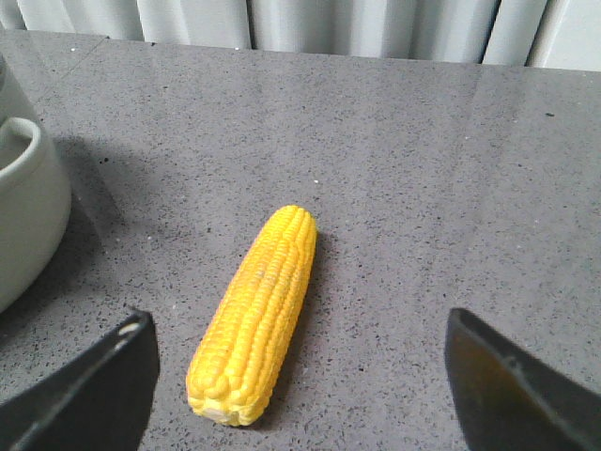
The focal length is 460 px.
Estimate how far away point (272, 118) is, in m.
0.496
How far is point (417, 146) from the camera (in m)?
0.457
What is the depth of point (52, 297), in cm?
33.5
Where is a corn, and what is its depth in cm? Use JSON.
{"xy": [240, 352], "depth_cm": 24.7}
